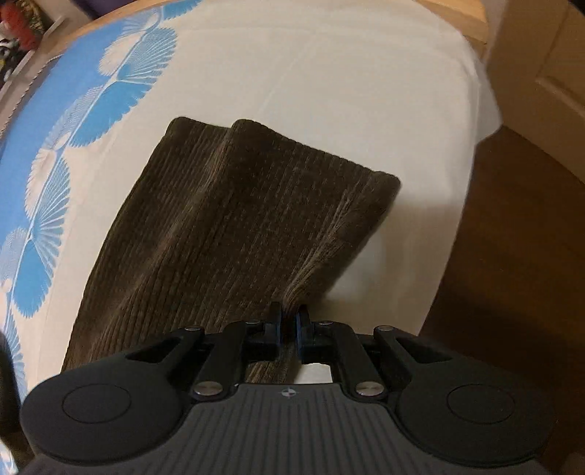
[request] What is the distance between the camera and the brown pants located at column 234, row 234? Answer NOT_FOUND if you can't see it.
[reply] ~6.4 in
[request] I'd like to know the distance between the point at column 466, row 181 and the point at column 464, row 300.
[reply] ~3.5 in
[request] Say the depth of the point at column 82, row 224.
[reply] ~10.0 in
